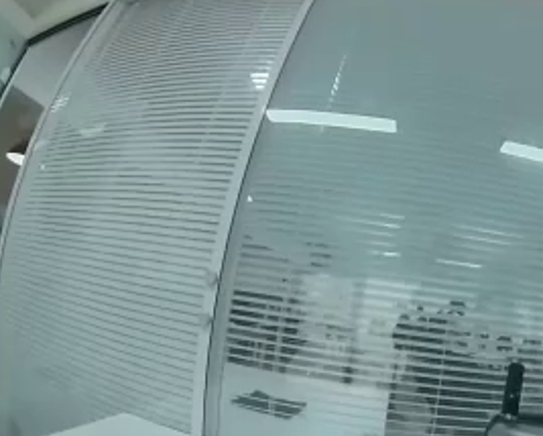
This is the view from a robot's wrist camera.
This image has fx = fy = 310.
depth of the surface at (214,106)
(A) 96.1 cm
(B) 146.4 cm
Answer:
(A) 96.1 cm
Give me the direct distance from the surface at (204,347) to the surface at (344,382).
(A) 69.0 cm
(B) 33.4 cm
Answer:
(B) 33.4 cm
How far away does the surface at (340,402) sit from the point where this was shot?
(A) 26.5 cm
(B) 275.6 cm
(C) 57.8 cm
(D) 126.2 cm
Answer:
(C) 57.8 cm
Is the surface at (344,382) out past 100 cm from the camera?
(A) No
(B) Yes
Answer:
(A) No
